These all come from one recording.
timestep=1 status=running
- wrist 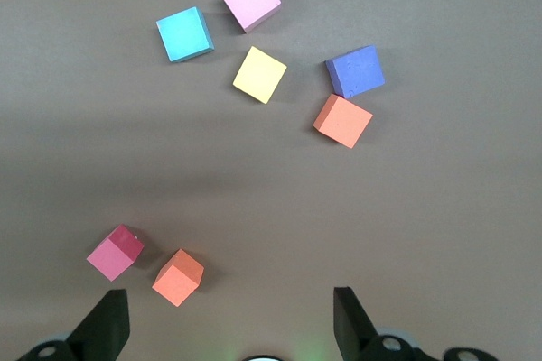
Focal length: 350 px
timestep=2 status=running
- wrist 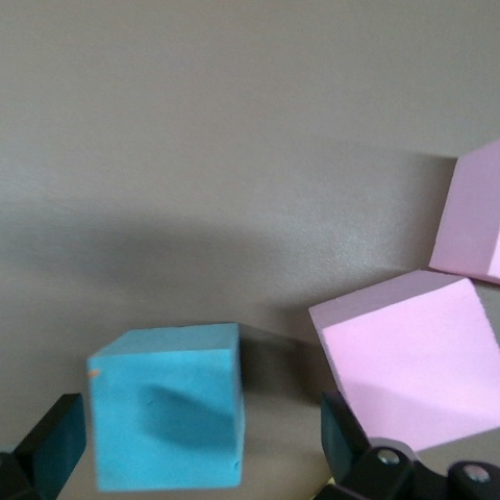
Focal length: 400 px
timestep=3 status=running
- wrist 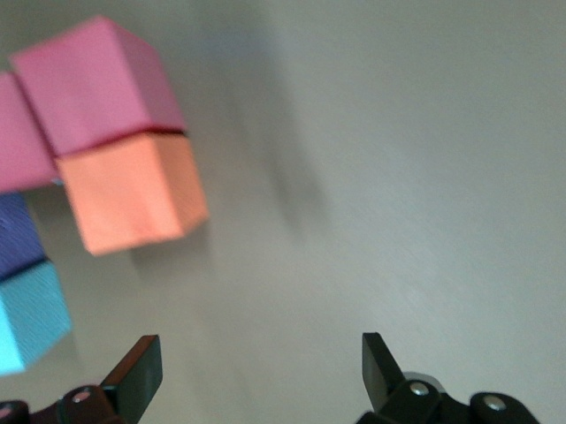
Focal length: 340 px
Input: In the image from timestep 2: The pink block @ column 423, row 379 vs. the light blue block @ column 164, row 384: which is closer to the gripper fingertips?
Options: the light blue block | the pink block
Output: the light blue block
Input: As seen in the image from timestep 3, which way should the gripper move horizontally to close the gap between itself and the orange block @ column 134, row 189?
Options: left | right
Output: left
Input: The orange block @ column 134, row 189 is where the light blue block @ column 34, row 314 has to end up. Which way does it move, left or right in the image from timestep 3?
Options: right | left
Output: right
